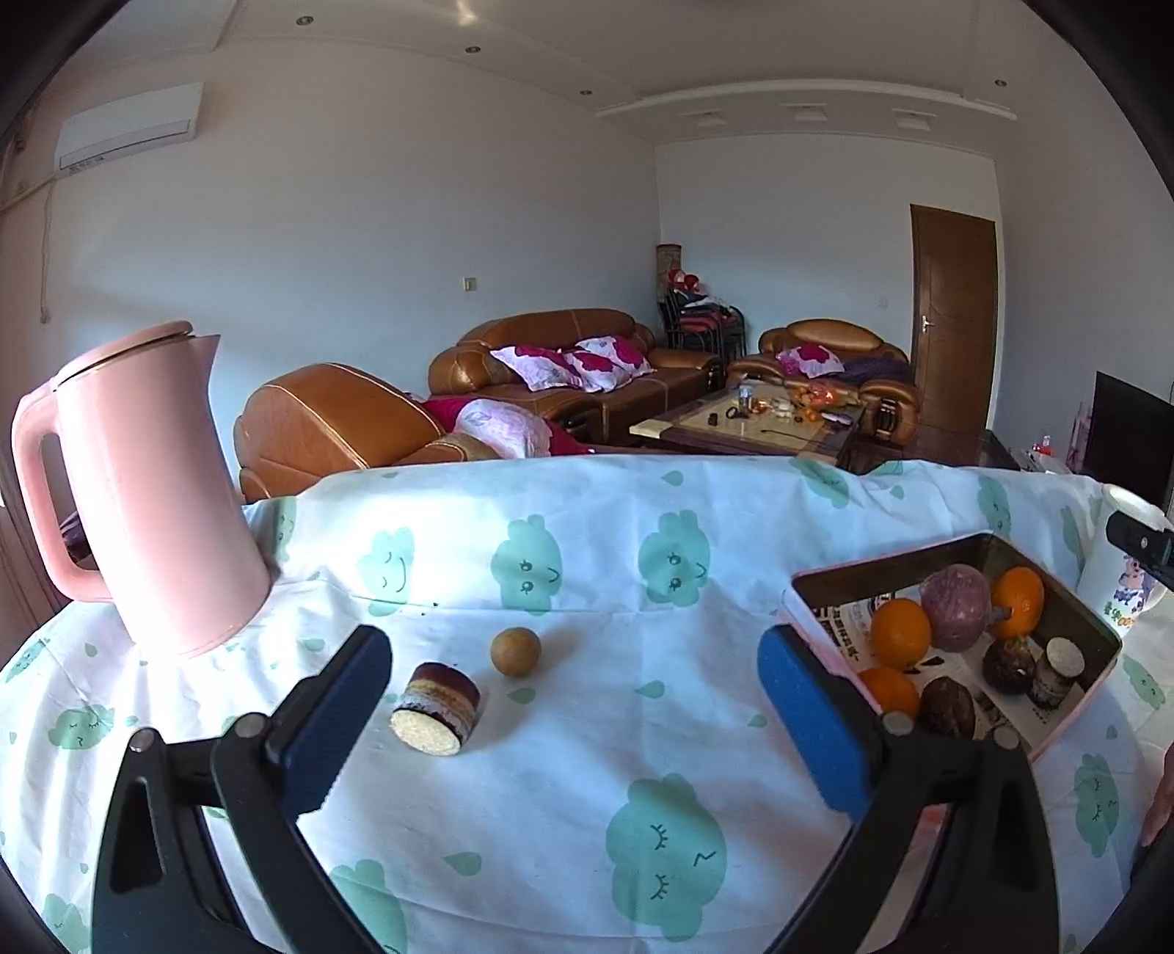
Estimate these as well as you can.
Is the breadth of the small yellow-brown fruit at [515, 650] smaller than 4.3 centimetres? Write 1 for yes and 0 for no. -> 1
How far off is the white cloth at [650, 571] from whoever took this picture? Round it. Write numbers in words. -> twenty-seven centimetres
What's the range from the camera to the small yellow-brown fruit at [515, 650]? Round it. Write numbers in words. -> twenty-two centimetres
